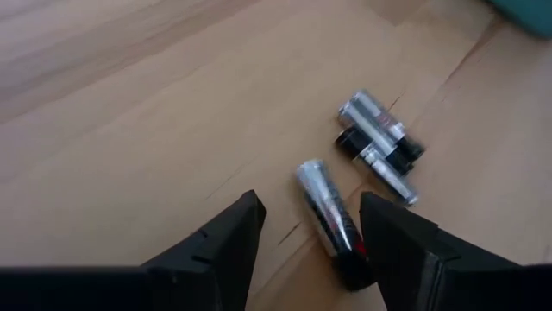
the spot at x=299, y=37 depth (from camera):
14.0 cm.
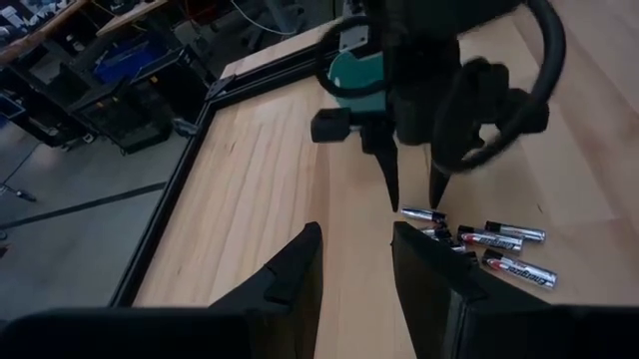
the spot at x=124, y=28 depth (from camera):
300.5 cm.
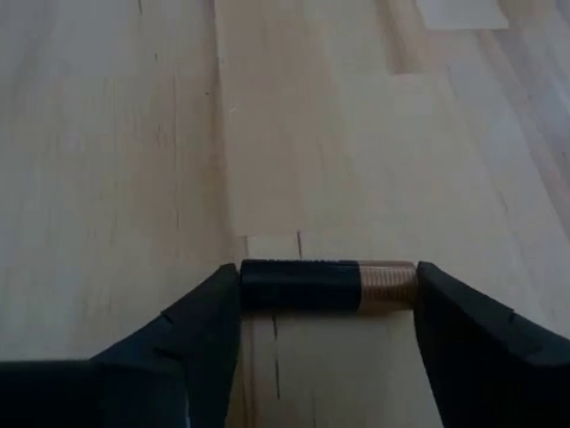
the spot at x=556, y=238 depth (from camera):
12.9 cm.
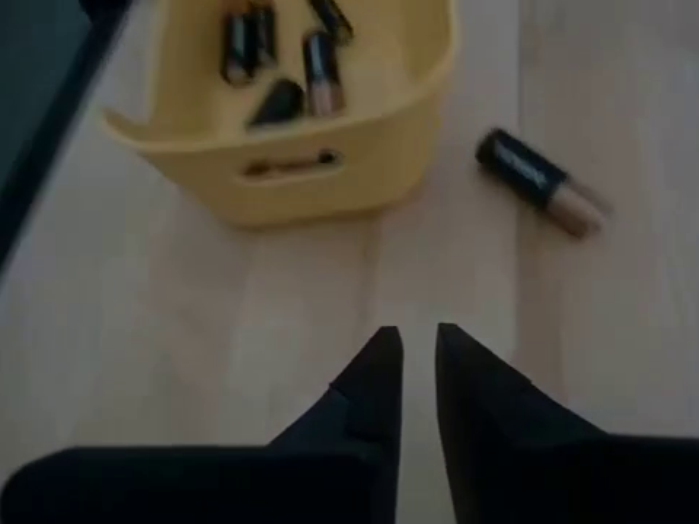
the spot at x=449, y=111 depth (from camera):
18.7 cm.
